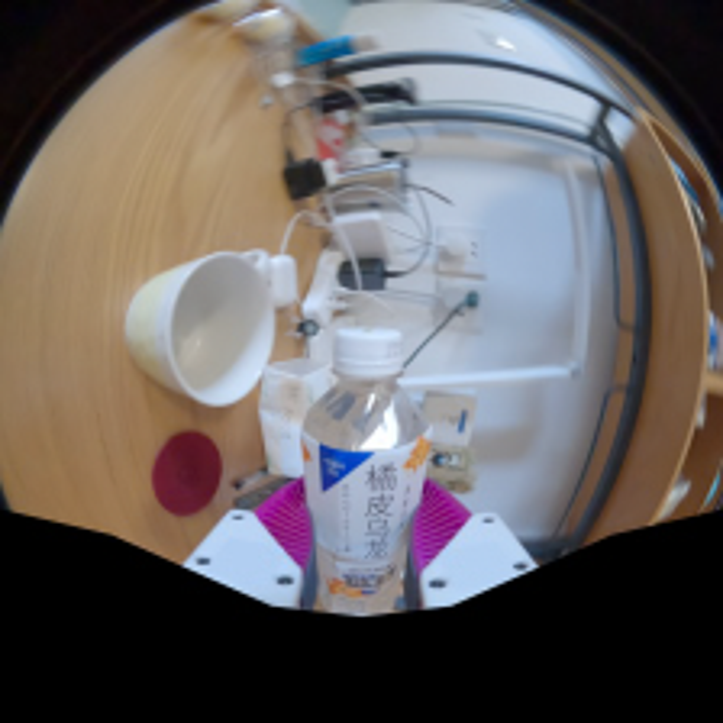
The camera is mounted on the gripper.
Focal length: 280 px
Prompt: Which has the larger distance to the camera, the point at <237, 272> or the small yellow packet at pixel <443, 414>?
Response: The small yellow packet at pixel <443, 414> is farther.

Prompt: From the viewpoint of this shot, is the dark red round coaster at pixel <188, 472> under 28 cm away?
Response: Yes

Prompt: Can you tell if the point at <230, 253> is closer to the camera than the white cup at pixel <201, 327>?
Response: Yes

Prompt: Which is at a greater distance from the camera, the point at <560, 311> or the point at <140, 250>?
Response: The point at <560, 311> is farther.

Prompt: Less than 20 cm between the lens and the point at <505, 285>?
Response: No

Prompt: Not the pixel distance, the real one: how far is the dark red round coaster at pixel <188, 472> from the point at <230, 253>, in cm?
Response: I get 19.4 cm.

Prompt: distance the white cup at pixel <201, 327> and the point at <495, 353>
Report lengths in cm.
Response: About 41.7 cm apart.

